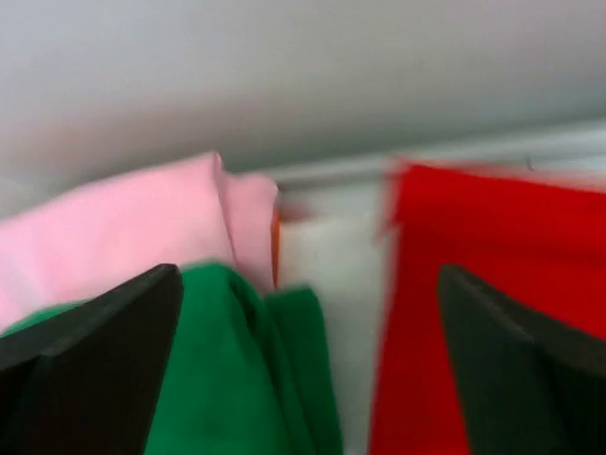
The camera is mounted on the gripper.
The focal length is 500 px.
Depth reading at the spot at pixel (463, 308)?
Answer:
5.2 in.
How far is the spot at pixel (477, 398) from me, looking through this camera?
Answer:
4.7 in.
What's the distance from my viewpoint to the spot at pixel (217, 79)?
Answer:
9.5 in.
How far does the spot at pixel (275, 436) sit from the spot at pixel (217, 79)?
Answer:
6.4 in.
